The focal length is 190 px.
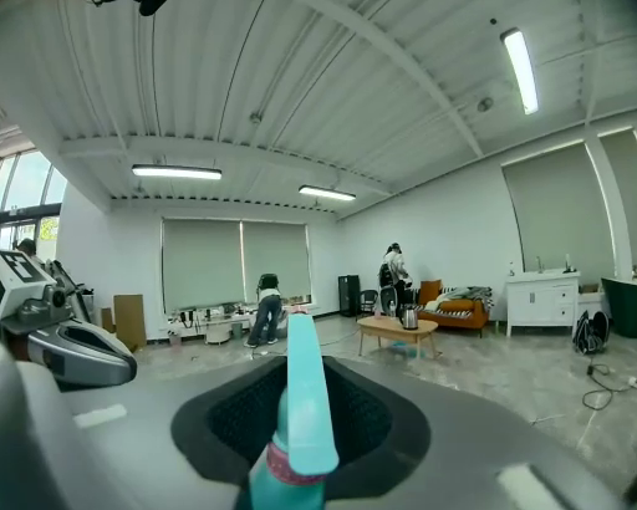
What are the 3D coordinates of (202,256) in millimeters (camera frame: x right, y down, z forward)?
(-2559, 11, 3727)

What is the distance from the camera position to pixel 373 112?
6.432 ft

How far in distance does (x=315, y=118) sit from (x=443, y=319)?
10.900 ft

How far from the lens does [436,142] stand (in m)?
2.486

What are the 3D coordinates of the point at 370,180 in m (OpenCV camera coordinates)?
(1.035, -1.484, 3.627)

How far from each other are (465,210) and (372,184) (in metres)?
1.819

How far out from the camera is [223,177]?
9.780ft

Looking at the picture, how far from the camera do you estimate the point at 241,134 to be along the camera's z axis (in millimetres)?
2087

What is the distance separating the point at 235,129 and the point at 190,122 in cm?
54.1

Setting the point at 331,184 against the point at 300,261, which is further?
the point at 300,261

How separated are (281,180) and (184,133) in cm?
190.9

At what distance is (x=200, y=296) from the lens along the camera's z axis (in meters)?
3.592

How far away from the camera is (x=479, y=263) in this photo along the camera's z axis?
2.724 metres

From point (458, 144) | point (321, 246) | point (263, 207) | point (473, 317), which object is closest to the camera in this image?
point (473, 317)

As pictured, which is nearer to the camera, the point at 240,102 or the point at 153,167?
the point at 240,102

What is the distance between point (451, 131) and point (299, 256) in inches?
162.63

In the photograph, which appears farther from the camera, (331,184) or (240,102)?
(331,184)

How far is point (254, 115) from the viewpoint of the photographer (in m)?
1.811

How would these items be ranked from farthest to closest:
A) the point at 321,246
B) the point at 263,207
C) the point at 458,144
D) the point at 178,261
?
the point at 321,246
the point at 263,207
the point at 178,261
the point at 458,144

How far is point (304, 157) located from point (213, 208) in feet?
7.825

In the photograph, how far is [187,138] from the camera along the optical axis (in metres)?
1.869

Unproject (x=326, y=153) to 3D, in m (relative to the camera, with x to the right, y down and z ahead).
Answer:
(0.136, -1.560, 2.739)

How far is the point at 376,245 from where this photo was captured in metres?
4.598
